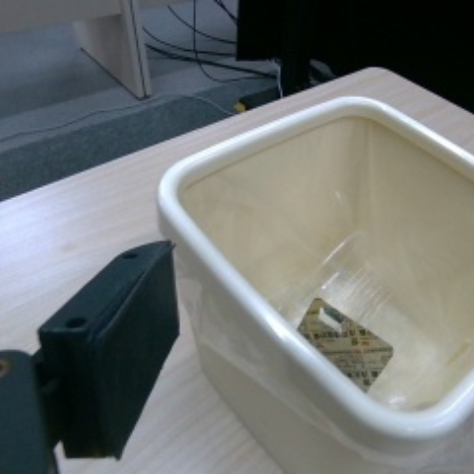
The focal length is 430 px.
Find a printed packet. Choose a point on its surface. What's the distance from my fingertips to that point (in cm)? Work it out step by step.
Where the fingertips would meet: pixel (336, 265), depth ≈ 11.4 cm
Printed packet: pixel (344, 346), depth ≈ 26.1 cm
Forward = object depth − fingertip depth = 26.1 − 11.4 = 14.7 cm
Right of the fingertips ≈ 1.7 cm
Down from the fingertips ≈ 5.9 cm
Distance = √(forward² + right² + down²) = √(14.7² + 1.7² + 5.9²) = 15.9 cm
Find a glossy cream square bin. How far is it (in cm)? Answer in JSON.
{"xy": [275, 326], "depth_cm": 15.0}
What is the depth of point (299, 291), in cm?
32.2
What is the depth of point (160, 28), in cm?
208.5
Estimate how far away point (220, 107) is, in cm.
172.8
